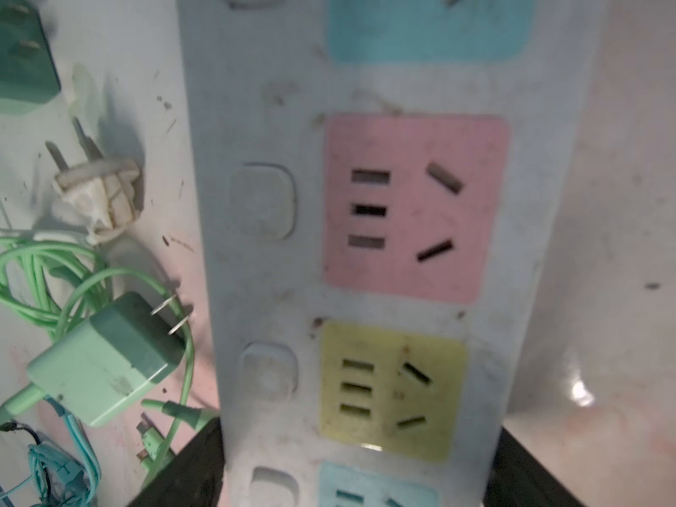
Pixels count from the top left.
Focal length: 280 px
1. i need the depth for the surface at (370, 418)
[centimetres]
about 7.0 cm
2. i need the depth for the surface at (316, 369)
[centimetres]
about 7.0 cm
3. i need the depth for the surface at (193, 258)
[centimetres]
about 14.3 cm
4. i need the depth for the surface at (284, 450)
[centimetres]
about 7.8 cm
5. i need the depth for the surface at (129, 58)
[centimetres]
about 12.9 cm
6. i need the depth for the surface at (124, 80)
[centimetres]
about 13.4 cm
